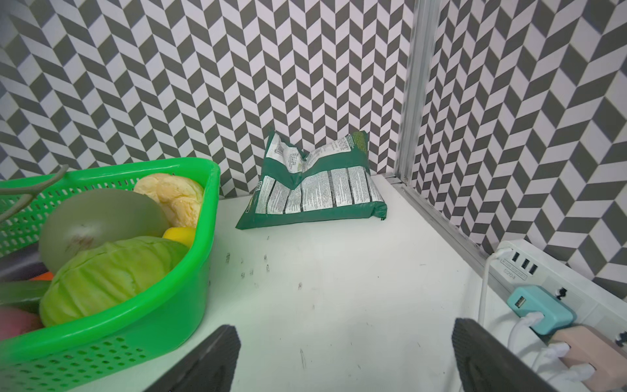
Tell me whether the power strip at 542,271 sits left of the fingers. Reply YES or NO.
NO

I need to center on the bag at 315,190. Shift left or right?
left

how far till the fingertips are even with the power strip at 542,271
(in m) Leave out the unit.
0.123

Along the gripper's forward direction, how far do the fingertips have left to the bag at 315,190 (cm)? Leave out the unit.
26.9

